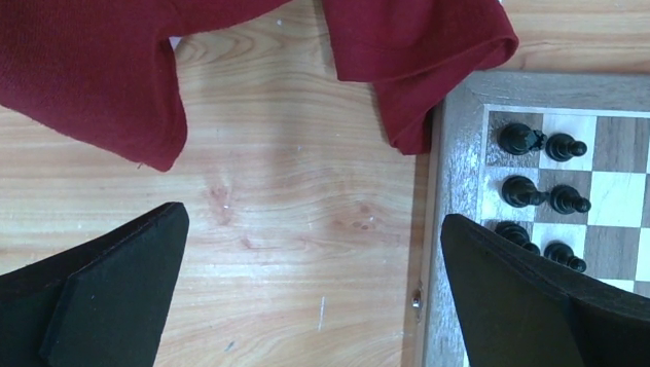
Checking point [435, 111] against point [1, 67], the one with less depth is point [1, 67].
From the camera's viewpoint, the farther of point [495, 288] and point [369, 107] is point [369, 107].
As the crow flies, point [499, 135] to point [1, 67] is 9.0in.
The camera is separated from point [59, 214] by 11.2in.
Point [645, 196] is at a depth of 9.9in.
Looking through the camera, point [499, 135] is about 9.8in away.
